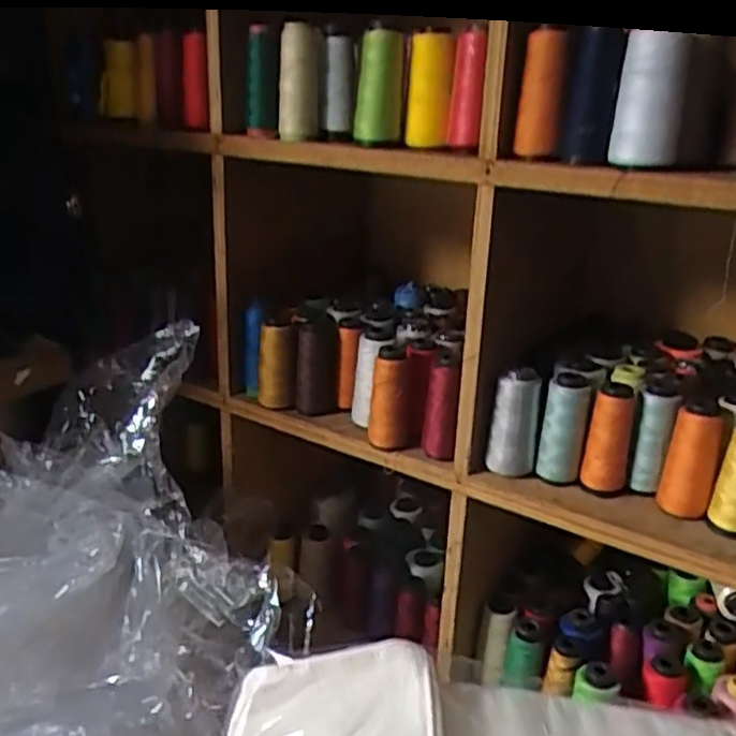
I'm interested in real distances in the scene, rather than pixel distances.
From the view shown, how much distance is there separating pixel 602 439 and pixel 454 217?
13.82 inches

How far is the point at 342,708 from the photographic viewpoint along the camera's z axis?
29.7 centimetres

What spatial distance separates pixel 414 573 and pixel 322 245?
437 mm

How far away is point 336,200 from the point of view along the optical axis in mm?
812

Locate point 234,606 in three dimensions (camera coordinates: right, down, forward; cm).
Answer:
(-14.7, 26.3, 80.0)

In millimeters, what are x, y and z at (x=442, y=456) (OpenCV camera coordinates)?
(81, 96, 785)

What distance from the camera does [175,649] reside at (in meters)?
0.745

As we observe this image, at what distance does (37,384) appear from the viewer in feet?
2.911

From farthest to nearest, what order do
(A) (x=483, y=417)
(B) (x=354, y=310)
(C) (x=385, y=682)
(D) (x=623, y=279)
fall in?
(B) (x=354, y=310) → (D) (x=623, y=279) → (A) (x=483, y=417) → (C) (x=385, y=682)

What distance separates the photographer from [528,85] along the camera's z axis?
618 mm

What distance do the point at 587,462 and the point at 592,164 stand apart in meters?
0.294

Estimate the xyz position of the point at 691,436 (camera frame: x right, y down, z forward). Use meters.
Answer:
(0.300, 0.063, 0.673)

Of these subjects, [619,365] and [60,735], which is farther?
[619,365]

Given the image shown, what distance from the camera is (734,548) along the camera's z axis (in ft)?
2.125

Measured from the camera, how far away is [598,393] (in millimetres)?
705

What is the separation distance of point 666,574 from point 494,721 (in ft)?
2.428

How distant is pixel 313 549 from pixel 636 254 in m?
0.559

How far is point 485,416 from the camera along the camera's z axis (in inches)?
29.35

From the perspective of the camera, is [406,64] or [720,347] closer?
[406,64]

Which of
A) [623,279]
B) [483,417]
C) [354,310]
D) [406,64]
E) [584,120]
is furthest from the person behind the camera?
[354,310]

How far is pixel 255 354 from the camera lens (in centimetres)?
90.6

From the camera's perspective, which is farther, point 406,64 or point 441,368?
point 441,368

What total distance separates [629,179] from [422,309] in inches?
14.98
